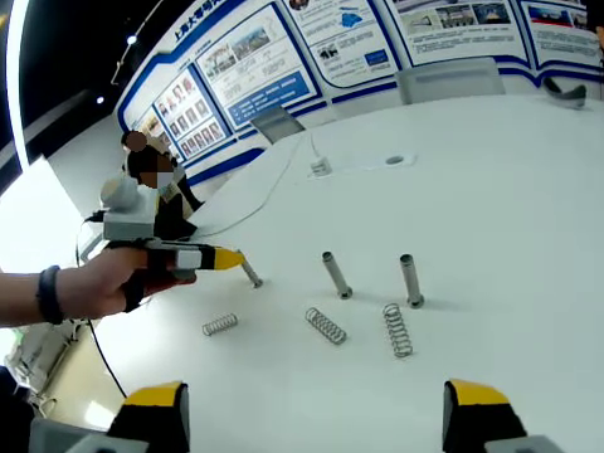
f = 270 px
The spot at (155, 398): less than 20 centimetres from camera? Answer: Yep.
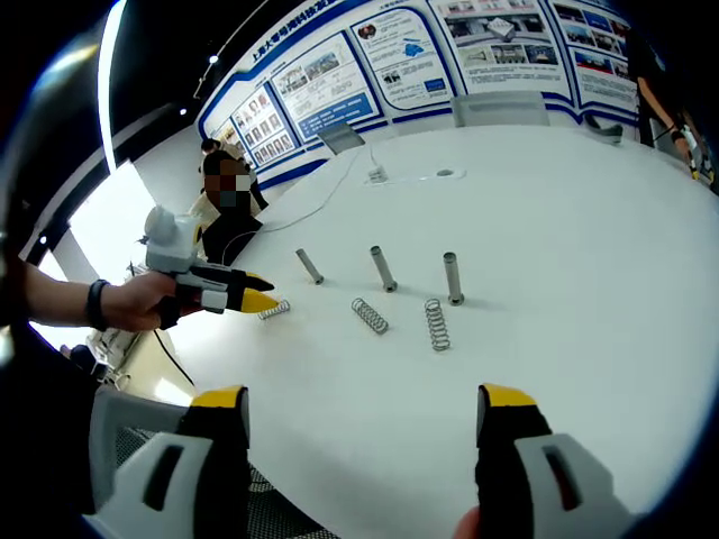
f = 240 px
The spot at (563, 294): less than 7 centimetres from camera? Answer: Nope.
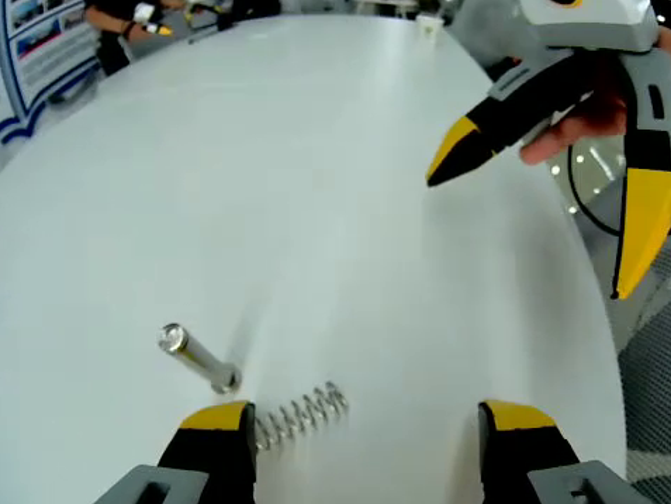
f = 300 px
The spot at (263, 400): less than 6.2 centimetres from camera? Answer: Nope.
